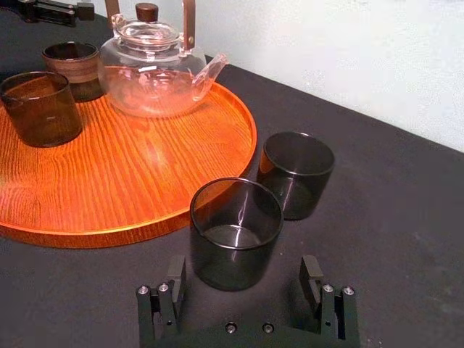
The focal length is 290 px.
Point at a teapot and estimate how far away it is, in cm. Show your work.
Location: (155, 74)
Edges: (137, 18), (184, 112)
Apparent span = sqrt((184 - 137)**2 + (112 - 18)**2) = 105 px
Real span ~ 12.3 cm
Depth = focal length * real span / apparent span = 290 * 12.3 / 105 = 34.0 cm
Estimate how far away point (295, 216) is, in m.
0.264
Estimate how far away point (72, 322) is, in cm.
18.7
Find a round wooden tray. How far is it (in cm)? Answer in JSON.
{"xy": [119, 185], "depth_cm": 28.0}
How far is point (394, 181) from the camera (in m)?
0.326
